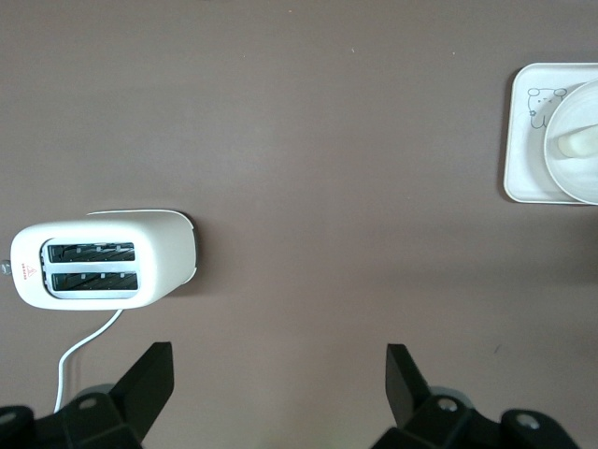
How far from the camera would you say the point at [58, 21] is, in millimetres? About 621 mm from the camera.
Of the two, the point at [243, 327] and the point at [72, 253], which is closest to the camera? The closer one is the point at [72, 253].
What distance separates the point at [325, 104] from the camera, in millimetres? Around 608 mm.
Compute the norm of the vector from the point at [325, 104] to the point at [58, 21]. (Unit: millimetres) Around 484 mm.
